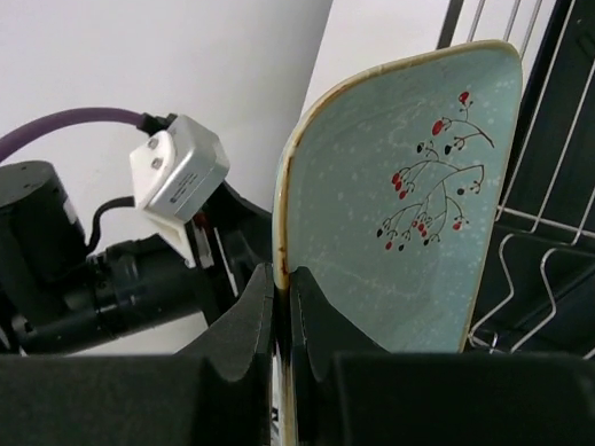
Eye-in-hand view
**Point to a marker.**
marker not visible

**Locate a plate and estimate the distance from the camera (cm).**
<409, 213>, 17.7 cm

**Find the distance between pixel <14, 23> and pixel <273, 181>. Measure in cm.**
44.3 cm

